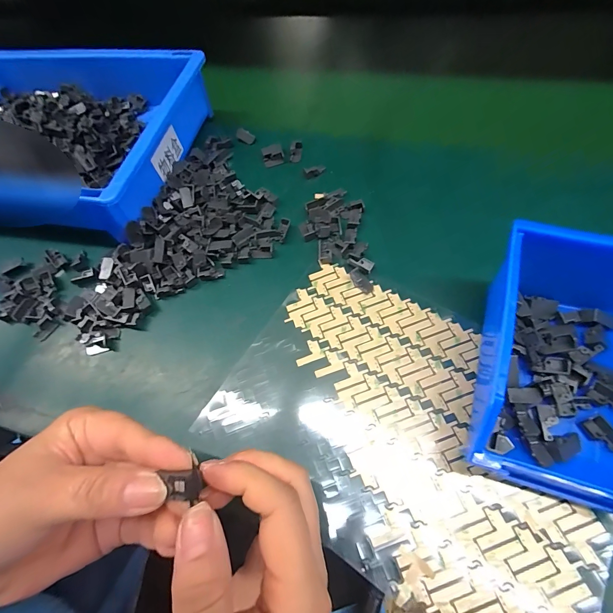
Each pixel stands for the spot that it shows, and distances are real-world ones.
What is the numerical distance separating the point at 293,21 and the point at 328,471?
25.22 inches

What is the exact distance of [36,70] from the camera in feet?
1.289

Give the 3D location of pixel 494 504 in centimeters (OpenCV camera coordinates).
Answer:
(11.3, 12.0, 20.6)

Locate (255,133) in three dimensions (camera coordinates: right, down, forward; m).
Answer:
(-0.058, -0.197, 0.389)

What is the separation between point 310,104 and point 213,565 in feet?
1.461

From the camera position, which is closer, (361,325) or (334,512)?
(334,512)

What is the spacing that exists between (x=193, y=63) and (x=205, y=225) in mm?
172

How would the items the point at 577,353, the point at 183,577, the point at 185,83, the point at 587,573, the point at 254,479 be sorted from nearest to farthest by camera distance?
the point at 183,577
the point at 254,479
the point at 587,573
the point at 577,353
the point at 185,83

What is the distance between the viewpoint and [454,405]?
23.4 centimetres

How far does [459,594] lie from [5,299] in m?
0.418

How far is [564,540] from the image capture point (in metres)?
0.192

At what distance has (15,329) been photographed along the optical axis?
305 mm

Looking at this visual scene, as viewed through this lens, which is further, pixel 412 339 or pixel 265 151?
pixel 265 151

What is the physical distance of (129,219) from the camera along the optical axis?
0.300 meters

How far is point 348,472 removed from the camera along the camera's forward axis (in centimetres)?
22.5

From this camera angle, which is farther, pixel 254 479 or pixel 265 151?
pixel 265 151

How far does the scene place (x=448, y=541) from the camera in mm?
200

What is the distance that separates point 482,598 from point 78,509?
0.206 meters

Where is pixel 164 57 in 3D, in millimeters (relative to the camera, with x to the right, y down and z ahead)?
(-151, -265, 363)

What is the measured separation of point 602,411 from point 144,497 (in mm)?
265

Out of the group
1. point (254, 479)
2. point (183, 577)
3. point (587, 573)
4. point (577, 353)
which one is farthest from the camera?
point (577, 353)

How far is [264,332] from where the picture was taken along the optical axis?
27.9cm

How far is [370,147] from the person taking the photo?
1.146 ft
